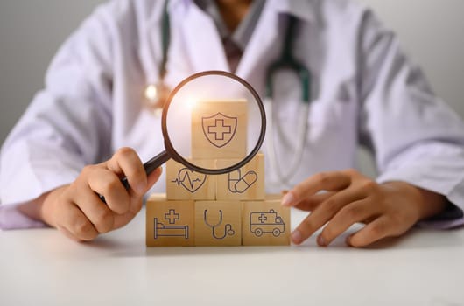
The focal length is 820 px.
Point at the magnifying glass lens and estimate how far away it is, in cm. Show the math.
Location: (214, 122)
Endpoints: (169, 151), (257, 95)
Apparent size = √((257 - 169)² + (151 - 95)²) = 104 px
Physical size ≈ 7.9 cm
Depth = focal length × physical size / apparent size = 820 × 7.9 / 104 = 62.3 cm
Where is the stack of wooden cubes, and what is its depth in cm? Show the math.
Location: (216, 193)
Endpoints: (211, 244), (228, 100)
Apparent size = √((228 - 211)² + (244 - 100)²) = 145 px
Physical size ≈ 11.3 cm
Depth = focal length × physical size / apparent size = 820 × 11.3 / 145 = 63.9 cm
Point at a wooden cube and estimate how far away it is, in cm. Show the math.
Location: (220, 129)
Endpoints: (202, 158), (236, 100)
Apparent size = √((236 - 202)² + (158 - 100)²) = 67 px
Physical size ≈ 5.1 cm
Depth = focal length × physical size / apparent size = 820 × 5.1 / 67 = 62.4 cm
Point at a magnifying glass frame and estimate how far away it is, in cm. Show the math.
Location: (179, 157)
Endpoints: (145, 169), (258, 95)
Apparent size = √((258 - 145)² + (169 - 95)²) = 135 px
Physical size ≈ 9.9 cm
Depth = focal length × physical size / apparent size = 820 × 9.9 / 135 = 60.1 cm
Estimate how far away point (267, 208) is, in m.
0.648
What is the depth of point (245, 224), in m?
0.650
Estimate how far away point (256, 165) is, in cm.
64.2
